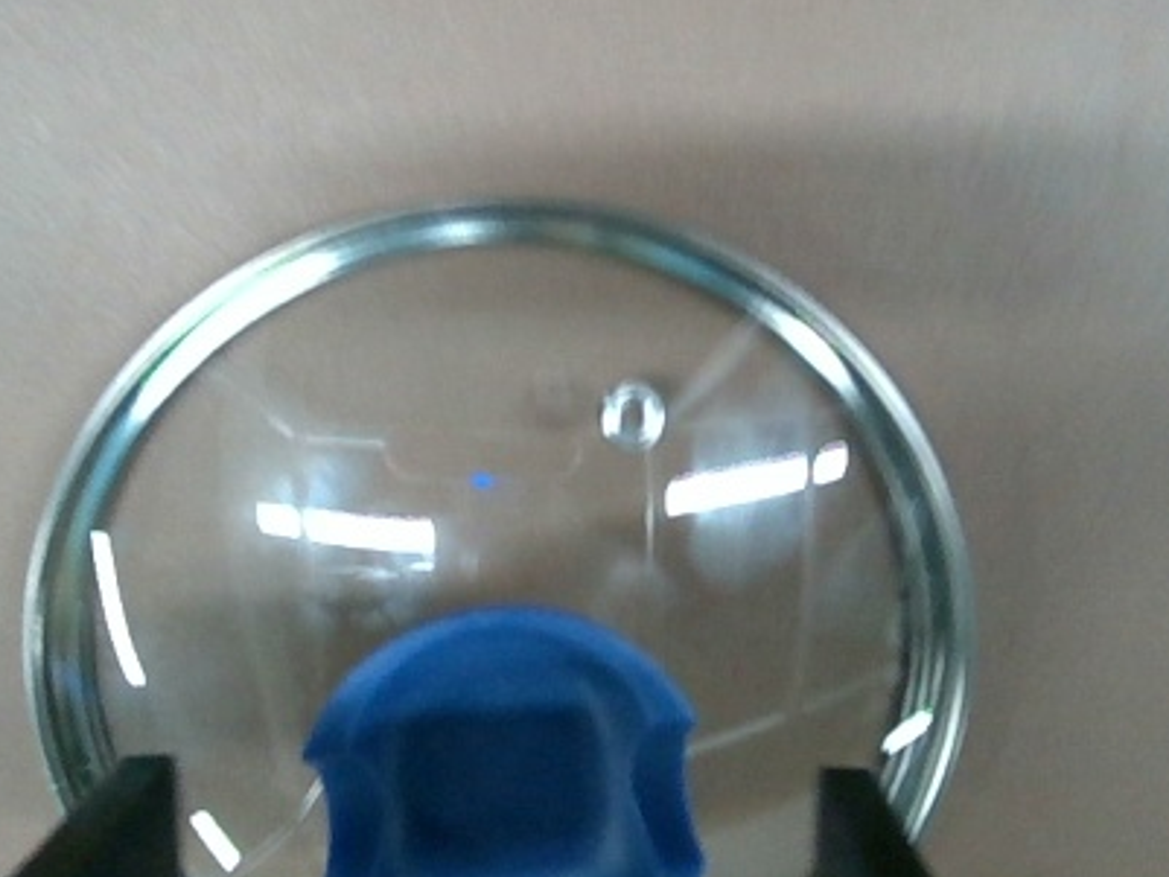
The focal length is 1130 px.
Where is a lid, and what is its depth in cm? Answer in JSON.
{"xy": [473, 499], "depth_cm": 20.8}
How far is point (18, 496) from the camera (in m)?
0.205
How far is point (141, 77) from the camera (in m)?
0.192
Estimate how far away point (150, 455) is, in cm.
20.3
